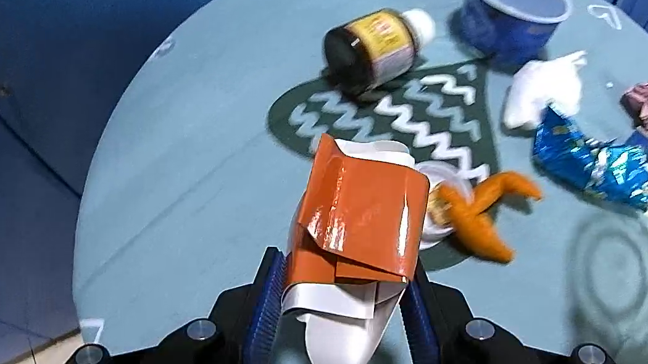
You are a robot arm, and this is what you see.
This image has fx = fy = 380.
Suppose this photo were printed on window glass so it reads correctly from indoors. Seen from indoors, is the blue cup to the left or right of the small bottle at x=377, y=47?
Right.

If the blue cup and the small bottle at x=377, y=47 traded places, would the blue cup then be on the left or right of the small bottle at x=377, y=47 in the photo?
Left.

